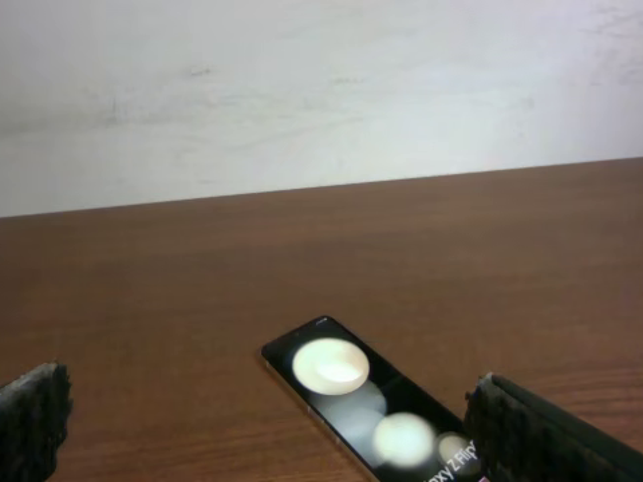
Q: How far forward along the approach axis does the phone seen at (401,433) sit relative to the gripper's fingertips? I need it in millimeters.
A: 118
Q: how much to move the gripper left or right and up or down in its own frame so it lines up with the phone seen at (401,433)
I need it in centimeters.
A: 7.7 right, 15.3 down
